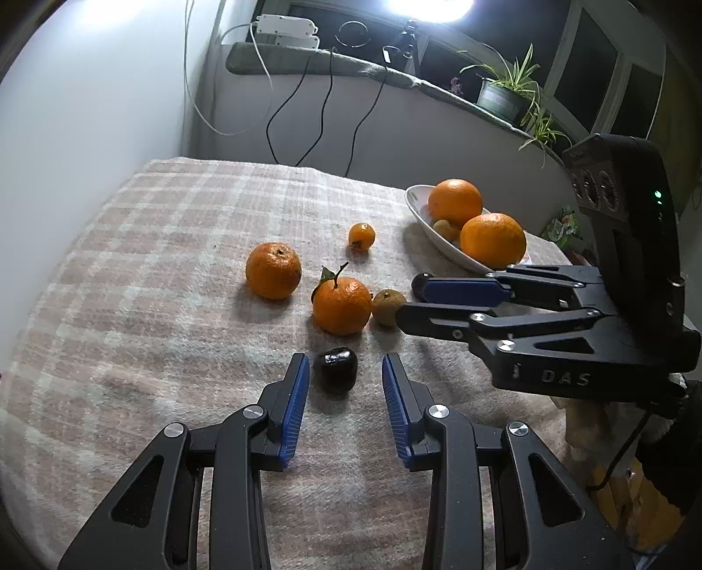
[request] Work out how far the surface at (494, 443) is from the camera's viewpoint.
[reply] Roughly 2.5 in.
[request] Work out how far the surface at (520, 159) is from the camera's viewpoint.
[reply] Roughly 24.5 in.
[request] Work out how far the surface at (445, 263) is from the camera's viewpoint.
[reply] Roughly 10.7 in.
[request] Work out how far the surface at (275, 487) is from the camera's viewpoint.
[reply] Roughly 3.9 in.
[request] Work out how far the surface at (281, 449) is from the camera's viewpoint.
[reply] Roughly 2.7 in.
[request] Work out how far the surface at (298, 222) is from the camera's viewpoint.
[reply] Roughly 10.0 in.
